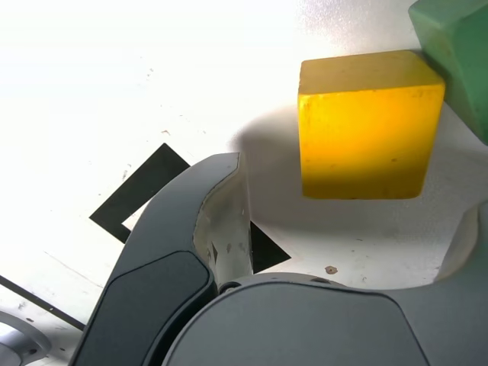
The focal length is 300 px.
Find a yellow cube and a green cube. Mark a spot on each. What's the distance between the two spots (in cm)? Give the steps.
Yellow cube: at (366, 126), depth ≈ 9.1 cm
Green cube: at (457, 53), depth ≈ 7.5 cm
Offset across the image ≈ 2.3 cm
Depth offset = 9.1 - 7.5 = 1.6 cm
Straight-line distance = √(offset across the image² + depth offset²) = √(2.3² + 1.6²) = 2.8 cm
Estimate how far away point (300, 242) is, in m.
0.182
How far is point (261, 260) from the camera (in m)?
0.199
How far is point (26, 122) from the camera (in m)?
0.171
